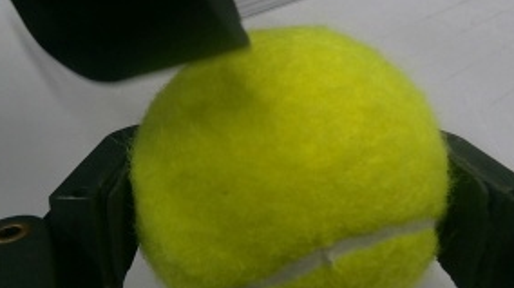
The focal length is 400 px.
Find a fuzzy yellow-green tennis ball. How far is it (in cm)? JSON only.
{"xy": [288, 156], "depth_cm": 4.9}
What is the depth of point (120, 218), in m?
0.070
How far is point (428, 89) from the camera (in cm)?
22.9
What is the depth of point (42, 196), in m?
0.168
